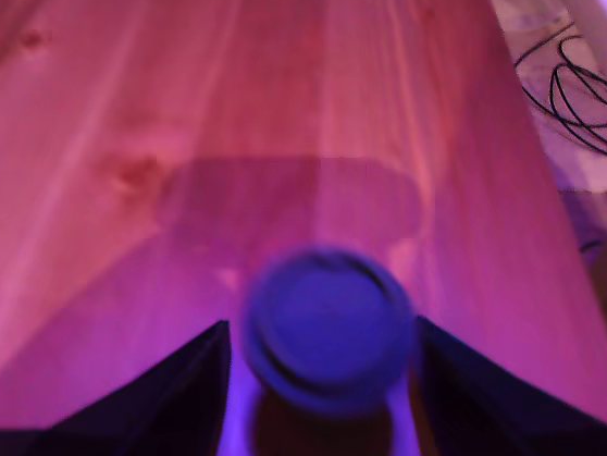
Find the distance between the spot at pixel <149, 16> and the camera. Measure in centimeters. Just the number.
23.9

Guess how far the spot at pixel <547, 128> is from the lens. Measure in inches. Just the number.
53.6

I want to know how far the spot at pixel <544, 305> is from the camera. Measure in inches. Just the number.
5.9

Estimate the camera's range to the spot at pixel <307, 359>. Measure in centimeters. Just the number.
9.3

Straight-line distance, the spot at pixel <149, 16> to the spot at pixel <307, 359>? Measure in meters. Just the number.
0.208

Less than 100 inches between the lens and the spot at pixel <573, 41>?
yes

